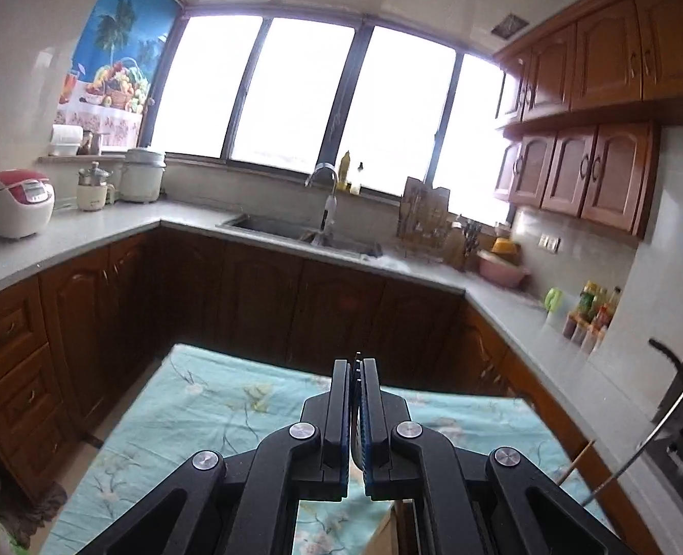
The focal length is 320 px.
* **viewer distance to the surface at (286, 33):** 1602 millimeters
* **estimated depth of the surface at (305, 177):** 1748 millimeters
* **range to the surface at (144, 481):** 251 millimeters
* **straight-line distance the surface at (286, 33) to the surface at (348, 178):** 1071 millimeters
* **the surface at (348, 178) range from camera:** 1736 millimeters
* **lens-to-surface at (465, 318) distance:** 1168 millimeters
